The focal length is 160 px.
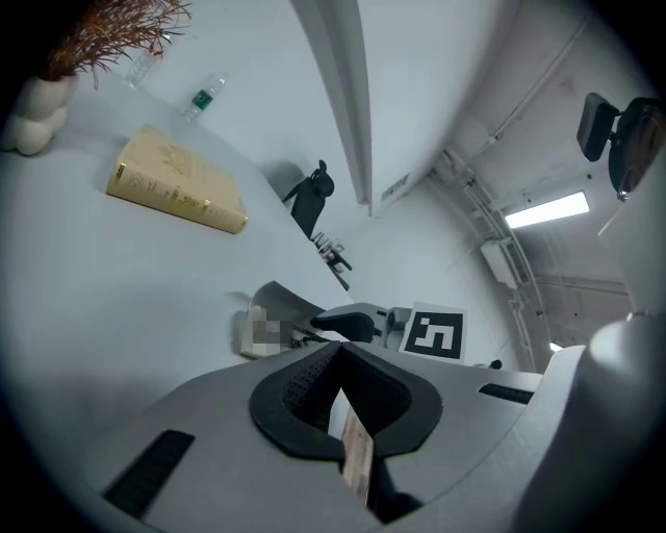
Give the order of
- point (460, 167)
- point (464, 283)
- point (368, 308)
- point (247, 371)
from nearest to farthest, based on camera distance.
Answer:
1. point (247, 371)
2. point (368, 308)
3. point (460, 167)
4. point (464, 283)

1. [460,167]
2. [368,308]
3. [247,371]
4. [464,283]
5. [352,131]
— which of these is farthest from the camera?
[464,283]

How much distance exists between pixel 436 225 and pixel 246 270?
11.263ft

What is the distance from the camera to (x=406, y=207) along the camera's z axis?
2.902 m

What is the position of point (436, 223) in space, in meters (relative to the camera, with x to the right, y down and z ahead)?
(2.009, -0.864, 2.778)

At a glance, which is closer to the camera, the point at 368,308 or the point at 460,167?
the point at 368,308

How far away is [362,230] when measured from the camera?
3117 millimetres

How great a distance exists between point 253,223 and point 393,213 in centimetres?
309.5

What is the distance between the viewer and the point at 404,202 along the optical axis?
290.5cm

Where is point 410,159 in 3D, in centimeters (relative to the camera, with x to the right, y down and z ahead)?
(93.7, -134.4, 164.9)

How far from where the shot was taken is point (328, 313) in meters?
0.242

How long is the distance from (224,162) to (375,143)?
1.092 metres

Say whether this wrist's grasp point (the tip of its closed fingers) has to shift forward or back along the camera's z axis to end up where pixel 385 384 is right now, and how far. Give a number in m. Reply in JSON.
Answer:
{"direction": "back", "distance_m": 0.046}

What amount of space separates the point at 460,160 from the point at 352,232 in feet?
7.630

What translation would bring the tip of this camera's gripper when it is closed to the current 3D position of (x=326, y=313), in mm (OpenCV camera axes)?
(-23, 22, 133)

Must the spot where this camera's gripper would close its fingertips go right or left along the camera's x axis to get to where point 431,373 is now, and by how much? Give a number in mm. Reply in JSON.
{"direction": "right", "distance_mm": 39}

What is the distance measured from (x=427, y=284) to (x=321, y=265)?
9.713ft

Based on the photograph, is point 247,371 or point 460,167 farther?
point 460,167

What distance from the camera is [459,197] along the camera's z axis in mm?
2538

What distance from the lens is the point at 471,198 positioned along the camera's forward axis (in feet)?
6.953

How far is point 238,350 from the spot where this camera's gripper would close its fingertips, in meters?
0.125

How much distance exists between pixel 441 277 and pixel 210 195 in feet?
11.470

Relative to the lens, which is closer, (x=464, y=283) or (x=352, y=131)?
(x=352, y=131)

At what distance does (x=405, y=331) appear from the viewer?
15.4 cm

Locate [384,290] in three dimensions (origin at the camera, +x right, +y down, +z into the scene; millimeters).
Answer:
(978, 496, 3072)

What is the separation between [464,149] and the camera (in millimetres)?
1611

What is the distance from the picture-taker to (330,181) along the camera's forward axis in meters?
1.102
